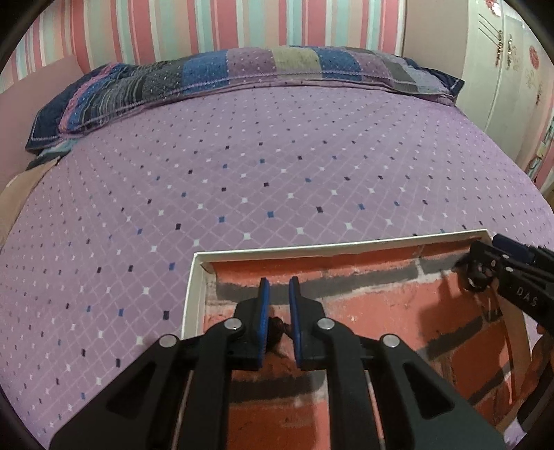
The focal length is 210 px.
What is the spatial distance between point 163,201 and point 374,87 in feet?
2.726

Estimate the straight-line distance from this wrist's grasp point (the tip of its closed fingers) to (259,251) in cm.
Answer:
3.8

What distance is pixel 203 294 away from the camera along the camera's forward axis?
0.160 meters

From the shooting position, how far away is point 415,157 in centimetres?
31.5

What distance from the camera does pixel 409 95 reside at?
0.664 meters

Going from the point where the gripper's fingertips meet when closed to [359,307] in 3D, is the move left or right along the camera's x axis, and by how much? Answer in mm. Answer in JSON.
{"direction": "right", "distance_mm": 69}

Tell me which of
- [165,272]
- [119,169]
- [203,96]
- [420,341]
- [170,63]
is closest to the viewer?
[420,341]

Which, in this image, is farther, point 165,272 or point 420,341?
point 165,272

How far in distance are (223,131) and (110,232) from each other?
0.880 ft

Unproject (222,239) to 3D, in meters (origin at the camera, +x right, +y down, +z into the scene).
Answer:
(-0.055, 0.012, 0.209)

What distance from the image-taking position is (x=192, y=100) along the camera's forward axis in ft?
1.831

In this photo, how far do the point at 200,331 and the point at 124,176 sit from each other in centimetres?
31.4

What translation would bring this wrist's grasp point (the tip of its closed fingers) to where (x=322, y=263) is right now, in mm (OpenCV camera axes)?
(39, -4, 46)

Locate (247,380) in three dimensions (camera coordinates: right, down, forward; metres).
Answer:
(-0.022, 0.111, 0.124)

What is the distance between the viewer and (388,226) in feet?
0.714

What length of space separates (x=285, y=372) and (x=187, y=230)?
17.1cm

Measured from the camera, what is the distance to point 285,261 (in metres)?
0.170

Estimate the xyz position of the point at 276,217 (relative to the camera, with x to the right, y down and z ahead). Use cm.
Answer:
(-0.1, -1.0, 22.6)

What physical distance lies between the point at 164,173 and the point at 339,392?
0.339m

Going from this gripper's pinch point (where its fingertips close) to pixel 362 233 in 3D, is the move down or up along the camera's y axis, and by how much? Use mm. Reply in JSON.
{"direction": "up", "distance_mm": 28}

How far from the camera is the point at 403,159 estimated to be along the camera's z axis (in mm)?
306

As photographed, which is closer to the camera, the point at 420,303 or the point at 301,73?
the point at 420,303

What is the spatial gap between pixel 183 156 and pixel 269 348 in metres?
0.313

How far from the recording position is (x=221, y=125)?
0.391m

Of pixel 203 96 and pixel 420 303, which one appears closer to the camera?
pixel 420 303

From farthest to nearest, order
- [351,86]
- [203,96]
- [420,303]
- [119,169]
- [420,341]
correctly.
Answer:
[351,86] → [203,96] → [119,169] → [420,303] → [420,341]

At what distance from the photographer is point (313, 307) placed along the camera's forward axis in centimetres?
8.8
